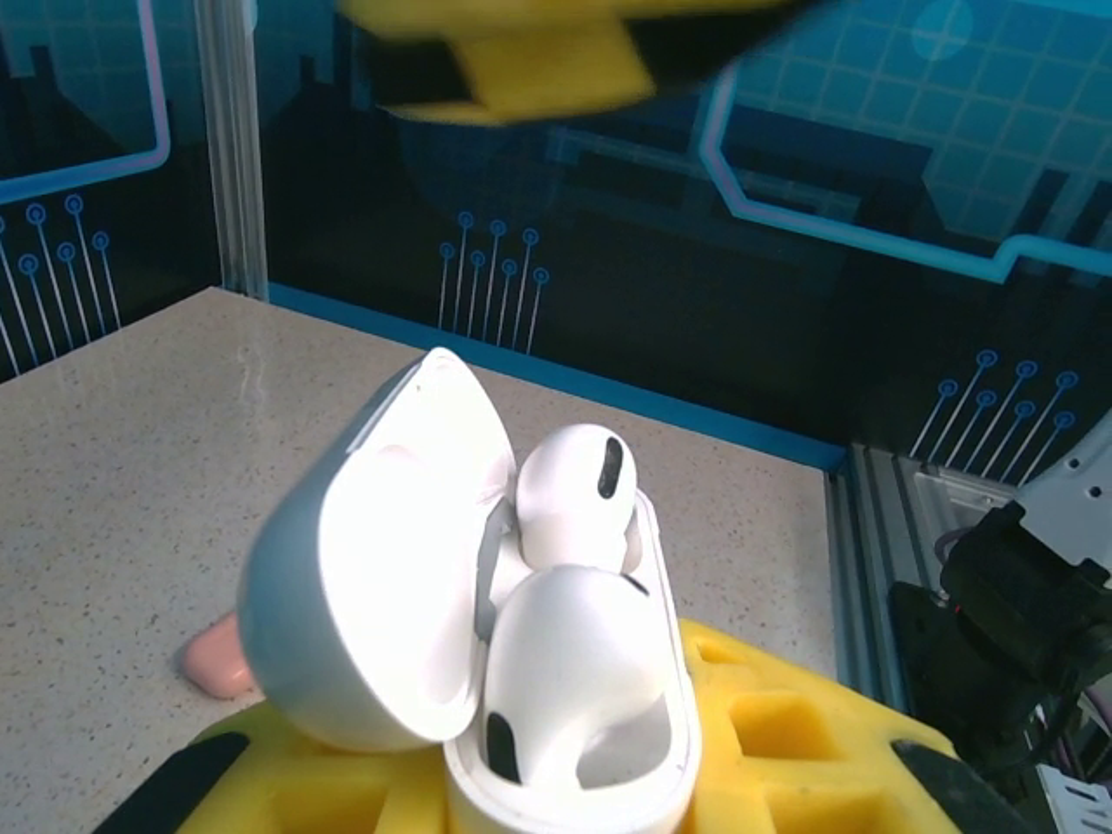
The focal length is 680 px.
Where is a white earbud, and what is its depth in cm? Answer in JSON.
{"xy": [577, 661], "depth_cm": 5.2}
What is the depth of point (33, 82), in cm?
53.6
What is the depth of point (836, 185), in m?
0.602
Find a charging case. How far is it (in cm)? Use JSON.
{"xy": [379, 572], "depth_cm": 5.0}
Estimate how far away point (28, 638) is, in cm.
38.2
